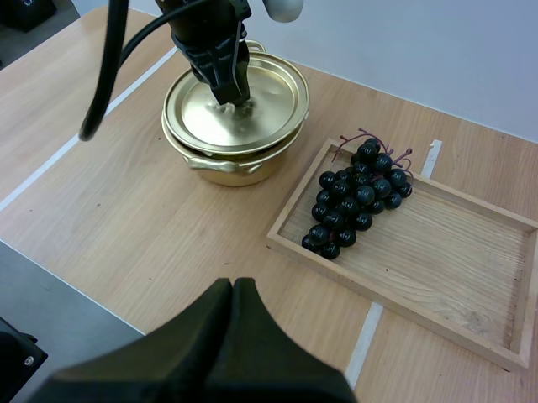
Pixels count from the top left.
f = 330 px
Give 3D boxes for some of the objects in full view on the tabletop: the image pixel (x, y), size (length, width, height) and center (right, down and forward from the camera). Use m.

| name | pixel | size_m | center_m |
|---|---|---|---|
| gold metal pot | [254, 168] | [0.144, 0.059, 0.092] | [-0.038, -0.034, 0.368] |

